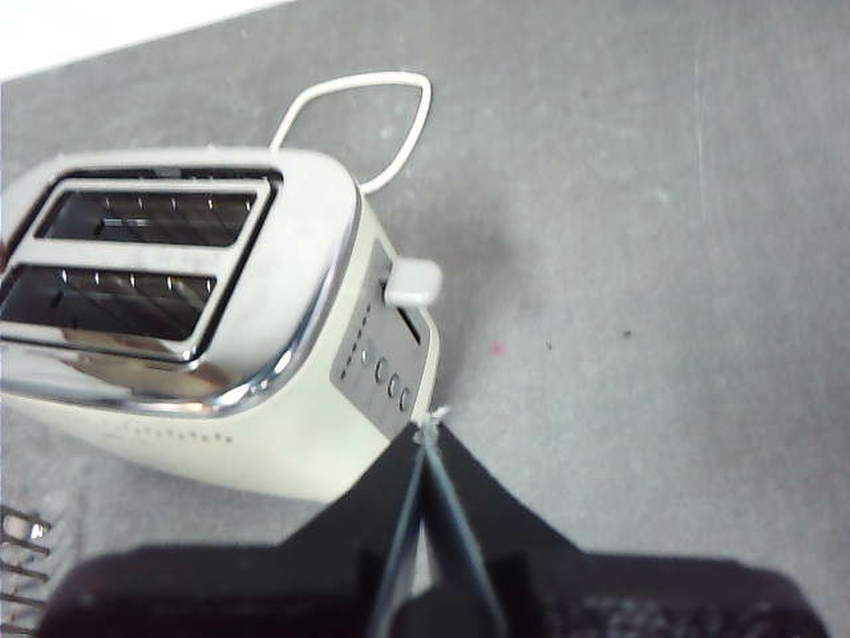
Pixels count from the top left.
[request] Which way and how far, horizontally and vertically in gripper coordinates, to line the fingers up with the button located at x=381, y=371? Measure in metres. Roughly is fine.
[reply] Move 0.03 metres left and 0.07 metres down.
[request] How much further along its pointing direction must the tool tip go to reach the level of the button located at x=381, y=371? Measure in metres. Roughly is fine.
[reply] Approx. 0.18 metres.
